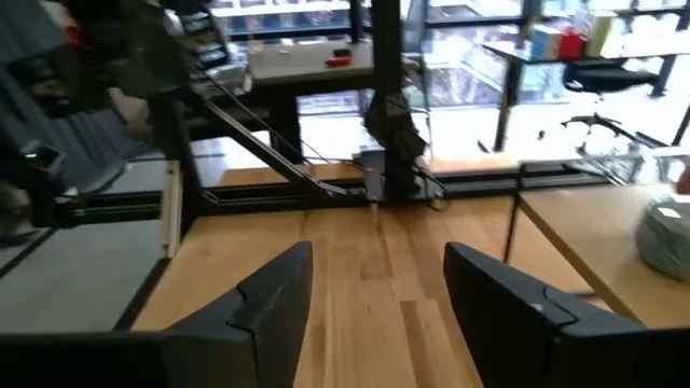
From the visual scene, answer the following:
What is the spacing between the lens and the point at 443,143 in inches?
116.38

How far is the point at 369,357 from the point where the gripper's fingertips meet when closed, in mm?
293

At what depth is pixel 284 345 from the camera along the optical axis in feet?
0.24

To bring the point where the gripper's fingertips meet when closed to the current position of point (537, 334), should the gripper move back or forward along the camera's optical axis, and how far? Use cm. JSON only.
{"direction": "back", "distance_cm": 4.6}

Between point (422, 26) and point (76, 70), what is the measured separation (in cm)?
303.6

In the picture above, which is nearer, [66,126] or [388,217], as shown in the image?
[388,217]

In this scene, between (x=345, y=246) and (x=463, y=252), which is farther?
(x=345, y=246)

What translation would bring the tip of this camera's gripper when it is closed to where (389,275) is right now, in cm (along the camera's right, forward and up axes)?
(4.0, 35.3, -9.1)

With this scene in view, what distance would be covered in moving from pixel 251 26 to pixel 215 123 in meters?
3.08

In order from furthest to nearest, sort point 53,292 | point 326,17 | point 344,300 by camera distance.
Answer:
1. point 326,17
2. point 53,292
3. point 344,300

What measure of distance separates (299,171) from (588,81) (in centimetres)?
287.7

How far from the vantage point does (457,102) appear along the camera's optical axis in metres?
3.56

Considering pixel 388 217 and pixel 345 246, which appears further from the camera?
pixel 388 217

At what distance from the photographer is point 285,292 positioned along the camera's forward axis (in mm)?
74

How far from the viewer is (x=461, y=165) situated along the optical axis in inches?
28.15

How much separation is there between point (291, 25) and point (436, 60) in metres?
1.42

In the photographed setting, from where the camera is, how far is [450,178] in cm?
65.1

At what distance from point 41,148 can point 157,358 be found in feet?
2.43

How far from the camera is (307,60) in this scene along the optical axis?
1.06m

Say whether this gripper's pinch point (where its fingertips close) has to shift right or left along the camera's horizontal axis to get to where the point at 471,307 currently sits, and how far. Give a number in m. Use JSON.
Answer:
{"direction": "right", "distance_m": 0.020}

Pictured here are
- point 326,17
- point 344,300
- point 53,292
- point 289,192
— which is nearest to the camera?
point 344,300

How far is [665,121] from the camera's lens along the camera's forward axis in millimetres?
2928

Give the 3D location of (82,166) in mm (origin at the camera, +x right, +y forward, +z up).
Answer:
(-1967, 2516, 192)

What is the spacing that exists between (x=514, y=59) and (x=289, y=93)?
5.989ft

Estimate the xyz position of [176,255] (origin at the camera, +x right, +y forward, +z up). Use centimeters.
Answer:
(-26.2, 51.7, -9.4)

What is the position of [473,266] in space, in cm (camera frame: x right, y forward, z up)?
(3.0, 8.6, -1.8)

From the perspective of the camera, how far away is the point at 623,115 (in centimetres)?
308.8
